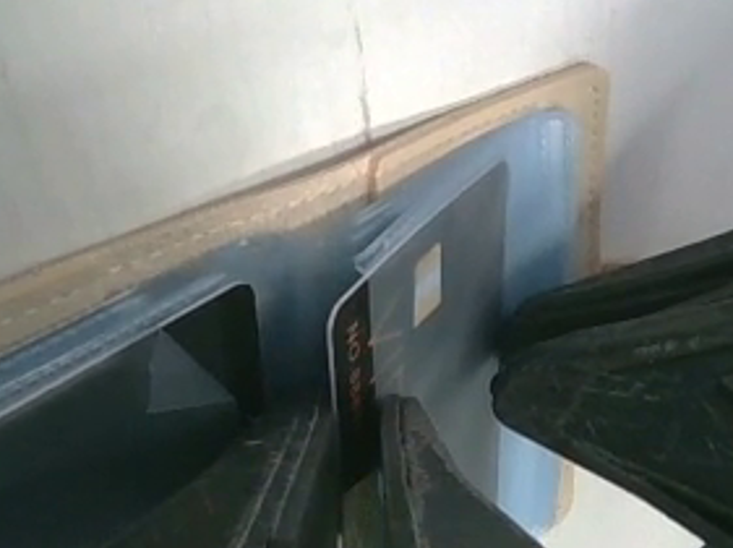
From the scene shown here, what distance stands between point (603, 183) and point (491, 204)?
37 mm

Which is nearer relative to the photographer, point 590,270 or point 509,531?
point 509,531

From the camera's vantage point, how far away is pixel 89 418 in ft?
0.383

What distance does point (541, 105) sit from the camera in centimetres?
17.1

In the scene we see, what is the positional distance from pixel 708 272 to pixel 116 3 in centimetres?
10.4

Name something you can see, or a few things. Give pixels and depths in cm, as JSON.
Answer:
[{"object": "dark credit card", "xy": [442, 272], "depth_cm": 15.8}, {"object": "holder", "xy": [580, 168], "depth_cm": 18.4}]

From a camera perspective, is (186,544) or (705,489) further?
(705,489)

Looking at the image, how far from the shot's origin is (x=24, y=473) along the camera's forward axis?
112 mm

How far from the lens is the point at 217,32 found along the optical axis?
123 millimetres

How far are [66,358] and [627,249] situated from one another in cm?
13.1

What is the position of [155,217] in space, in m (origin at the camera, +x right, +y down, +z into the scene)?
(-0.026, -0.007, 0.127)

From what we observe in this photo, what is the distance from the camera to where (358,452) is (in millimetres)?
146

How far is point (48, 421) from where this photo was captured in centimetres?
11.2

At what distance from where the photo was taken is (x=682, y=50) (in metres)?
0.196

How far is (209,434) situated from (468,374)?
56 millimetres

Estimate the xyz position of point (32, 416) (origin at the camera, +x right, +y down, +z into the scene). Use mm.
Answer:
(-36, 15, 111)

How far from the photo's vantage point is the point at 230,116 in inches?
5.06

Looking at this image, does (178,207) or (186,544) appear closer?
(186,544)
